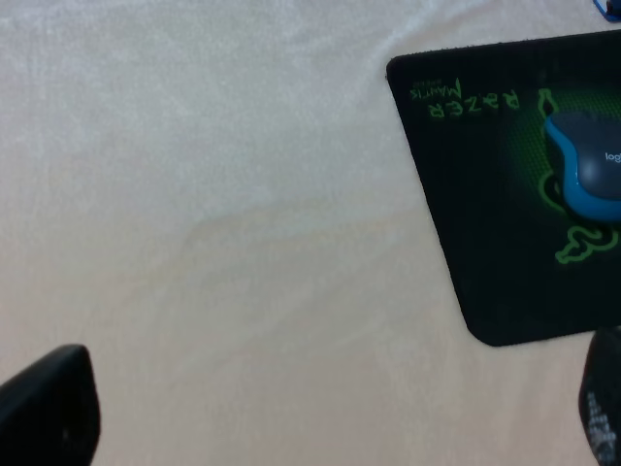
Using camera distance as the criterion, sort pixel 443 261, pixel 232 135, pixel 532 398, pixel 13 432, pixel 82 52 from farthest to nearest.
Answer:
pixel 82 52 → pixel 232 135 → pixel 443 261 → pixel 532 398 → pixel 13 432

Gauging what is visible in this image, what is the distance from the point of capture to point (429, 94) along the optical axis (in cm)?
45.8

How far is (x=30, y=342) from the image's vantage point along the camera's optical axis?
0.352 meters

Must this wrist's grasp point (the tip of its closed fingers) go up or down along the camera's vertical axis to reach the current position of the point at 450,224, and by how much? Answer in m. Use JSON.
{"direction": "up", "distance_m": 0.038}

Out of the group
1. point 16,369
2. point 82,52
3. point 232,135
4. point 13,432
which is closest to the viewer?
point 13,432

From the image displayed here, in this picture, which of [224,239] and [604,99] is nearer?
[224,239]

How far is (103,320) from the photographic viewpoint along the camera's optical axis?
0.360 meters

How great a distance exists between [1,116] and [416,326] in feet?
1.098

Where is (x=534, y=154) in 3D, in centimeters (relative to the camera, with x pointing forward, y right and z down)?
(43.1, 15.9, -5.9)

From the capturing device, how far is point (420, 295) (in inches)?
14.76

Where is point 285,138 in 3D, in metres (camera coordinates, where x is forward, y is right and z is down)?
(0.435, -0.022, -0.073)

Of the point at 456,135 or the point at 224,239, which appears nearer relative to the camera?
the point at 224,239

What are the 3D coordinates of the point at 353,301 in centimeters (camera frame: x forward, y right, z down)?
(37.1, 2.4, 4.1)

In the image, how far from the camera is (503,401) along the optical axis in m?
0.344

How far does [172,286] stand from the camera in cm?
37.3

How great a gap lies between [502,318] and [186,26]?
33.9cm

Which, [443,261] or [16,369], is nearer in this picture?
[16,369]

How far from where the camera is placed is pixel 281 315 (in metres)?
0.365

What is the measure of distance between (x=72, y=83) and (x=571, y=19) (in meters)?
0.413

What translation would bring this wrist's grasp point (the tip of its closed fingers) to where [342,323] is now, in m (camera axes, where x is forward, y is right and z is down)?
(0.240, 0.013, 0.024)

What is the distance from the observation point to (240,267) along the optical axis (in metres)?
0.381

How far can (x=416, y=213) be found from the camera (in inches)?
15.97

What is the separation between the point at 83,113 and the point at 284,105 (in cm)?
14.9

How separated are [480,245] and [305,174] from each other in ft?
0.427

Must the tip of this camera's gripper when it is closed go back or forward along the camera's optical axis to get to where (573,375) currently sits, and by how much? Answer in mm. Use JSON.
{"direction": "back", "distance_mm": 22}

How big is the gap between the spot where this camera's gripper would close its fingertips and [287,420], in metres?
0.224

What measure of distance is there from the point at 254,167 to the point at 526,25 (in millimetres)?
269
